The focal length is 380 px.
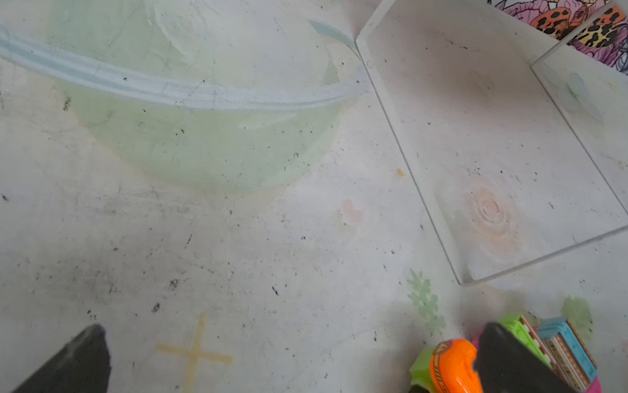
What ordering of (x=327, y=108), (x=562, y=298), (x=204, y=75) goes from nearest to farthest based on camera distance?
(x=204, y=75), (x=327, y=108), (x=562, y=298)

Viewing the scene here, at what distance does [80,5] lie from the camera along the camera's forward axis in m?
0.208

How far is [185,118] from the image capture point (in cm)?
21.3

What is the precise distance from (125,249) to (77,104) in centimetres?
7.7

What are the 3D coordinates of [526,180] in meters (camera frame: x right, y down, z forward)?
(0.194, -0.016, 0.358)

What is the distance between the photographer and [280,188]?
227 millimetres

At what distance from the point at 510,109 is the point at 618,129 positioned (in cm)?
22.7

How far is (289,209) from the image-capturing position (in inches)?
8.81

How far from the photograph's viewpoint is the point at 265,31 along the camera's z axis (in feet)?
0.903

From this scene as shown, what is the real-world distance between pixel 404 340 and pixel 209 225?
4.87 inches

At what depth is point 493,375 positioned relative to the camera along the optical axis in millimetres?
100

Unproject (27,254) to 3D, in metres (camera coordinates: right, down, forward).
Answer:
(-0.118, 0.022, 0.155)

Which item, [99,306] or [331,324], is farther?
[331,324]

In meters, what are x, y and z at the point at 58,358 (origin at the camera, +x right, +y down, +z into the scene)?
(-0.054, 0.031, 0.083)

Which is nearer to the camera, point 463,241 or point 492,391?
point 492,391

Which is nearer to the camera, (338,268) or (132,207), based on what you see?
(132,207)

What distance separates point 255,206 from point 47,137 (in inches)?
4.24

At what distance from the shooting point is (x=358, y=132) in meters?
0.279

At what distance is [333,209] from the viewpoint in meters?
0.239

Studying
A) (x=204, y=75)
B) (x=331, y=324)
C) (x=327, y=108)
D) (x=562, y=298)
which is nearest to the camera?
(x=331, y=324)

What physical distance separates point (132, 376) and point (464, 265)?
211 millimetres

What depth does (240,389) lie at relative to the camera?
177 mm

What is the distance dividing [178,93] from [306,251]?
11.5 centimetres
